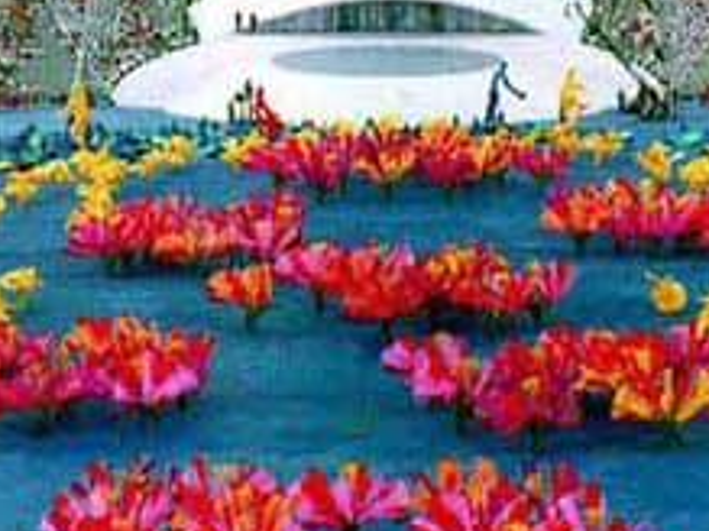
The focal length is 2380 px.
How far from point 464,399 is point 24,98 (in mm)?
41091

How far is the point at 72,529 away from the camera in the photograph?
95.6 feet

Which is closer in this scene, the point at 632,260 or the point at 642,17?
the point at 632,260

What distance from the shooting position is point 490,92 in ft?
220

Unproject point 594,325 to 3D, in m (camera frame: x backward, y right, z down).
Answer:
(-43.04, 4.33, 1.08)

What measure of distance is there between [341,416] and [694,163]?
1851 centimetres

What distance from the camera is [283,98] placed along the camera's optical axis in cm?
7189

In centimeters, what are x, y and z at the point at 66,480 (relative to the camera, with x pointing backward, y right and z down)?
(-3471, -419, 314)

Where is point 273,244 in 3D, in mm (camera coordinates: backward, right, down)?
(-47462, -1611, -418)

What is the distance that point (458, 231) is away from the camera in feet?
172

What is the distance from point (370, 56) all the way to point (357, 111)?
592 centimetres

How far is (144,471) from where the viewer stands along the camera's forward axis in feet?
105

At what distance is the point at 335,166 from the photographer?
185 ft

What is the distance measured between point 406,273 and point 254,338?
317cm

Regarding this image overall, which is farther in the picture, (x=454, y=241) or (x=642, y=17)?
(x=642, y=17)

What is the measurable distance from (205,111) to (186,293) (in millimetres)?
26023

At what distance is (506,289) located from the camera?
42098 mm

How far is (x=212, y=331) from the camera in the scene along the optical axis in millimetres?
43707

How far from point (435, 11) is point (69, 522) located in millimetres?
50663

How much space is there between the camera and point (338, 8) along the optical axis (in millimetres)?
78150
